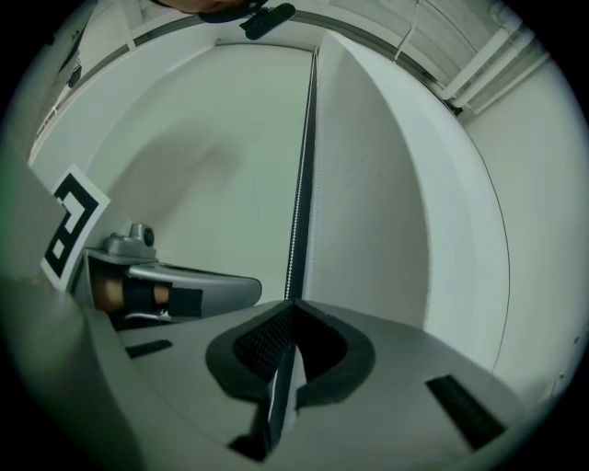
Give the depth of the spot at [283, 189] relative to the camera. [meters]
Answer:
0.27 m
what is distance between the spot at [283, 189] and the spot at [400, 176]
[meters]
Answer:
0.22 m
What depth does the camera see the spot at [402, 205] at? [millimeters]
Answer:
68 mm
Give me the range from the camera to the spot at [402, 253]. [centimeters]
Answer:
6 cm
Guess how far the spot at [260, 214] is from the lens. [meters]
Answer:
0.25 m
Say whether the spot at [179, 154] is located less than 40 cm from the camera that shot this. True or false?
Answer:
true
